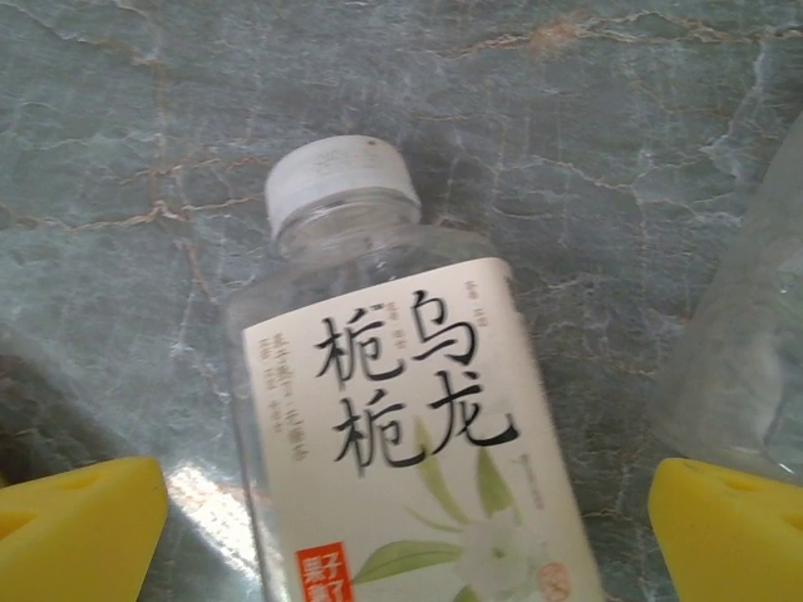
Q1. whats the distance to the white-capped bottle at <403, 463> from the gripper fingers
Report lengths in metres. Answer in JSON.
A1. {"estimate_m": 0.004}

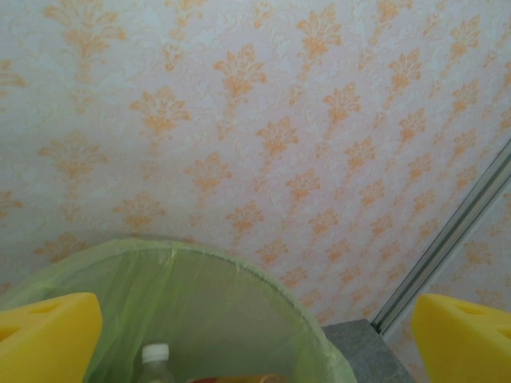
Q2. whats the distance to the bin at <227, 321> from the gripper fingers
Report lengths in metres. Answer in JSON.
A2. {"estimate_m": 0.303}

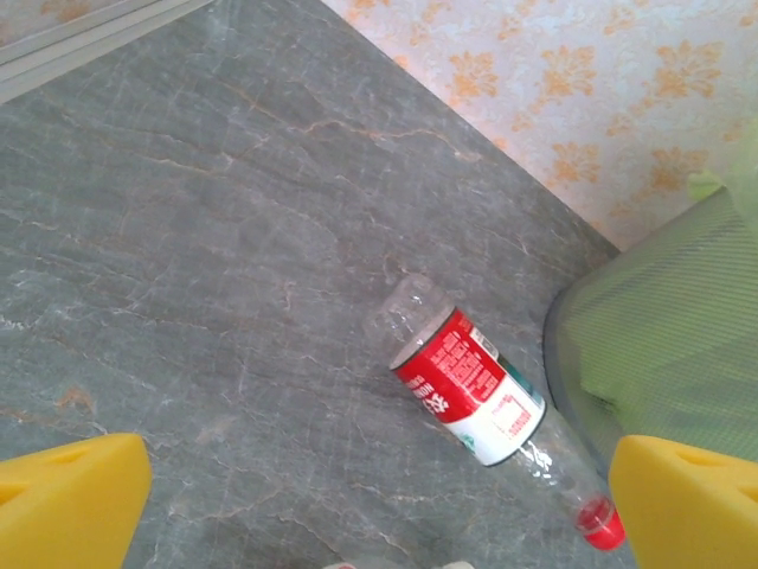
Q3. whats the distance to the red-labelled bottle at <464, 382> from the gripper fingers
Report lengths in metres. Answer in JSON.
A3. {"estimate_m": 0.211}

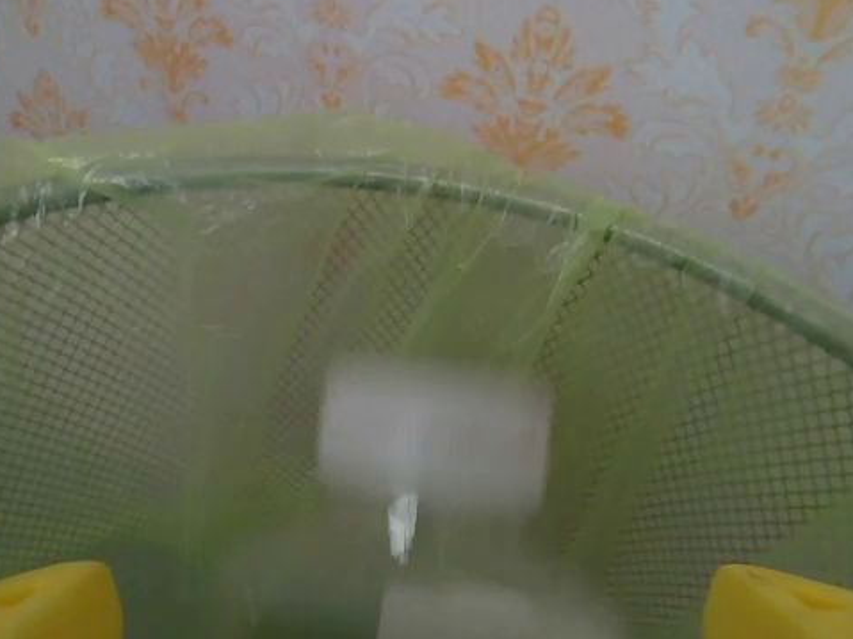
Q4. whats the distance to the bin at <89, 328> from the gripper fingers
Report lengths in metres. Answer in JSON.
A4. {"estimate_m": 0.125}

